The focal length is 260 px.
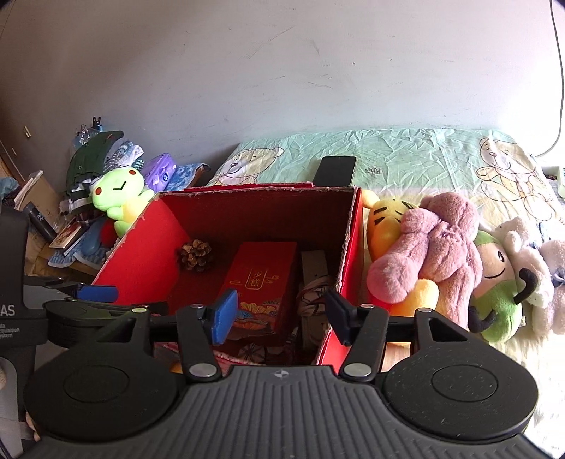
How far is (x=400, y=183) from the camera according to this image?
437 mm

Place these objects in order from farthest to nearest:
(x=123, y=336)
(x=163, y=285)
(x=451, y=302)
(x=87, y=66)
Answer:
(x=87, y=66) → (x=163, y=285) → (x=451, y=302) → (x=123, y=336)

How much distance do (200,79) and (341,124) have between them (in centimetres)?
40.3

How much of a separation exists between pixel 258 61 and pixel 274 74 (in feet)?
0.171

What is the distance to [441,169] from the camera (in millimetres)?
433

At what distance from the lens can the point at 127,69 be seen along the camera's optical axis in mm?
617

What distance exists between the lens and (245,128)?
707 millimetres

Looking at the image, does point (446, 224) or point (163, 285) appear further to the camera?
point (163, 285)

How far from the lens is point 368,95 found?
1.790 feet

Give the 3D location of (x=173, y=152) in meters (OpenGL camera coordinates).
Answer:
(-0.383, 0.267, -0.842)

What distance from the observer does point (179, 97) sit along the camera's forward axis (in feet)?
2.209

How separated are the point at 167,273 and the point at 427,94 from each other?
0.658 m

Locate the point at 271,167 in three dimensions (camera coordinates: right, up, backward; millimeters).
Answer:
(-27, 137, -584)

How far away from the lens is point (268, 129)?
69.2 centimetres

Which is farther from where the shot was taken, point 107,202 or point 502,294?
point 107,202

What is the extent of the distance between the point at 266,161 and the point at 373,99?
0.989 feet

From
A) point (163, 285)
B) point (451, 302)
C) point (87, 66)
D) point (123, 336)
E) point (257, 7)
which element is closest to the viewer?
point (123, 336)

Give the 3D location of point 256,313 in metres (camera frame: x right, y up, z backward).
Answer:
(-0.030, -0.094, -0.283)

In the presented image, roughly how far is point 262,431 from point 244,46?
2.265ft

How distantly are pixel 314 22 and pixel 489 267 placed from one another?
56.8 cm

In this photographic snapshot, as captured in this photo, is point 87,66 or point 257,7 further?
point 87,66

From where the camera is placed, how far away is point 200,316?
0.294ft

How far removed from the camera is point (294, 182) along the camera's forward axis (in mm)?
524
